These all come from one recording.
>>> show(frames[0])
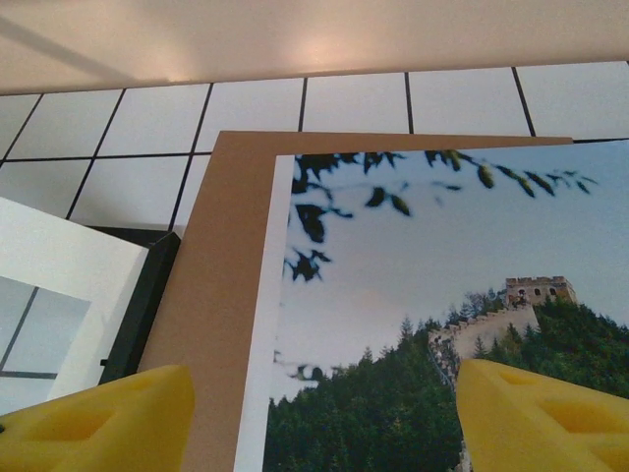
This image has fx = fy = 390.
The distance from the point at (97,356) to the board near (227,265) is 0.11 m.
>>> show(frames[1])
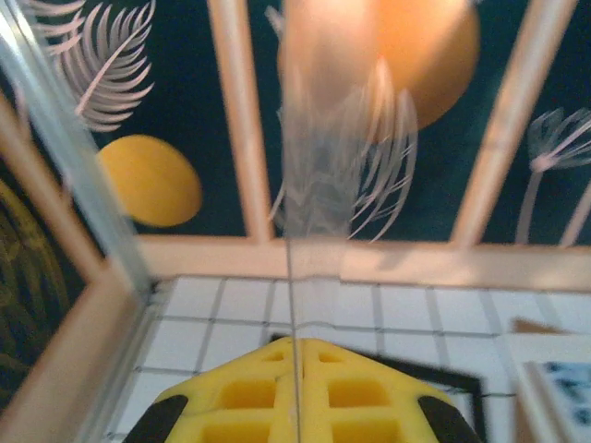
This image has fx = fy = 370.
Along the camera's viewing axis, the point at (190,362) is 0.60 m out.
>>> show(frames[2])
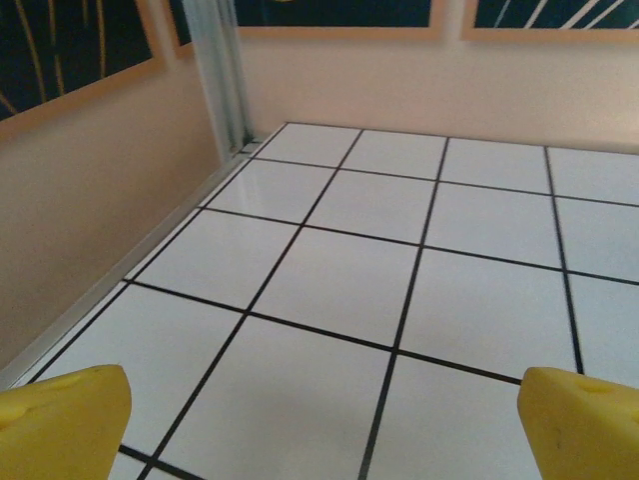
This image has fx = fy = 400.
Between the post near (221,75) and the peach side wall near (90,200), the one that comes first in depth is the peach side wall.
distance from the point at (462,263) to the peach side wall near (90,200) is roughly 0.32 m
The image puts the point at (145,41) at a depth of 0.38 m.
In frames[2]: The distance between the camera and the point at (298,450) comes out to 0.19 m.
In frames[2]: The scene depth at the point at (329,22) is 0.42 m.
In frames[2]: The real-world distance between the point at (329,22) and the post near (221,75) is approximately 0.14 m.
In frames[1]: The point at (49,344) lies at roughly 0.52 m from the camera.
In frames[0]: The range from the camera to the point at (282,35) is 0.36 m.
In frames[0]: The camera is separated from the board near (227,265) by 0.29 m.
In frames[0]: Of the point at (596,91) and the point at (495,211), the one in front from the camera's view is the point at (495,211).
